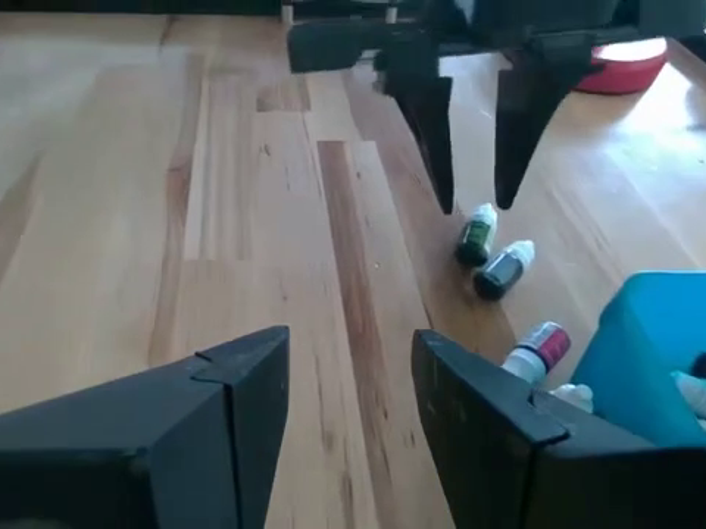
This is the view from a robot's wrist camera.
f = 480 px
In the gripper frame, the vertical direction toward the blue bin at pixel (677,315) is down.
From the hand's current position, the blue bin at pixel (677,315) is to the right.
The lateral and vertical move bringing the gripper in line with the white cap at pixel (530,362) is 3.5 in to the right and 2.5 in down.
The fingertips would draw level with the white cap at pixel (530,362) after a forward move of 3.7 in.
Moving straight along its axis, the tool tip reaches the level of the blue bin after 3.6 in.
